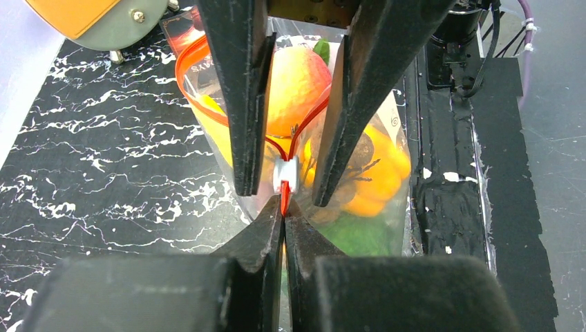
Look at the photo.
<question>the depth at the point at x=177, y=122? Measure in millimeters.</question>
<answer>About 489 mm.</answer>
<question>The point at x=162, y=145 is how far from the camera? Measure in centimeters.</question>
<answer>About 47.8 cm.</answer>
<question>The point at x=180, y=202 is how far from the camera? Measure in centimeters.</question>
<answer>About 43.1 cm.</answer>
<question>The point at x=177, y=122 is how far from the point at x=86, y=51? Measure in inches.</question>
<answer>About 12.8 in.</answer>
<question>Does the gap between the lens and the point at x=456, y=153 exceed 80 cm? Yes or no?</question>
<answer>No.</answer>
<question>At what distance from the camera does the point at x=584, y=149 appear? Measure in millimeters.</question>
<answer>About 342 mm.</answer>
